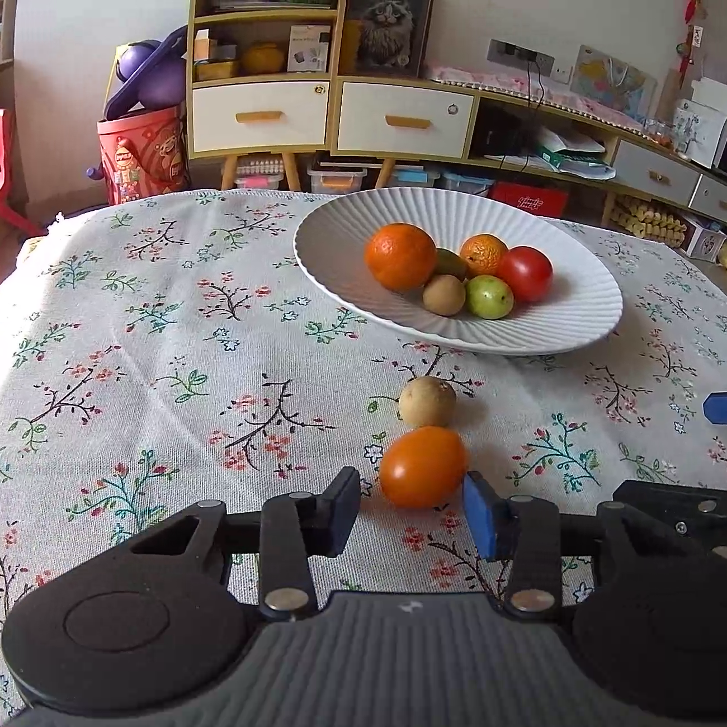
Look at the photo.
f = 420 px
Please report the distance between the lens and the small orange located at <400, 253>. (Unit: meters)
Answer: 0.221 meters
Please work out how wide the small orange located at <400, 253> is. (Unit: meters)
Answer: 0.040 meters
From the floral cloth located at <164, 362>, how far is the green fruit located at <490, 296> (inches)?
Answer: 7.3 inches
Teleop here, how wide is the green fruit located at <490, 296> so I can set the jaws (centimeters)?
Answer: 2.8 centimeters
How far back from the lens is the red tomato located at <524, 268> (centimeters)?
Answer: 23.8 centimeters
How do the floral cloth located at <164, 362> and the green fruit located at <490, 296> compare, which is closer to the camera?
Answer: the floral cloth
